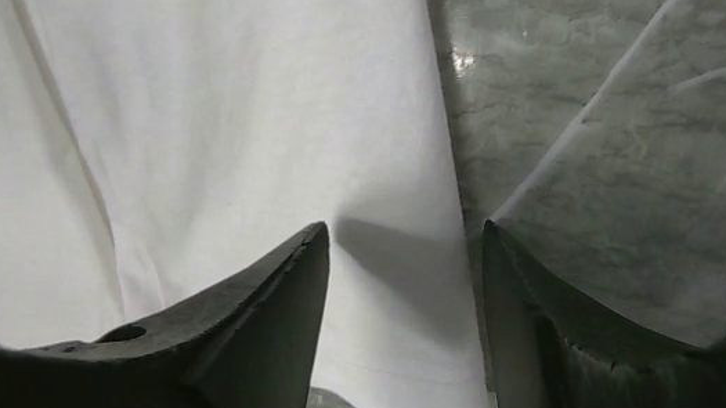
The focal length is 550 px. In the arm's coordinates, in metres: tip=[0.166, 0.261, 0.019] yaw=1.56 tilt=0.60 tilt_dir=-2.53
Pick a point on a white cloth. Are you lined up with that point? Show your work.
White cloth: pixel (205, 78)
Going straight down, the gripper lands at: (412, 229)
Offset right in the image: about -0.066 m
Offset up in the image: about 0.038 m
Image right, in the arm's axes = (cos(yaw), sin(yaw)) = (cos(1.56), sin(1.56)) = (0.011, 1.000)
Image up, in the arm's axes = (-sin(yaw), cos(yaw)) = (-1.000, 0.011)
Move = offset right * image right + offset up * image up = -0.066 * (0.011, 1.000) + 0.038 * (-1.000, 0.011) = (-0.039, -0.066) m
Target = tip + move = (0.166, 0.261) + (-0.039, -0.066) = (0.127, 0.195) m
Distance to move = sqrt((-0.039)^2 + (-0.066)^2) = 0.077 m
Lined up (within 0.02 m)? 0.077 >= 0.02, so no
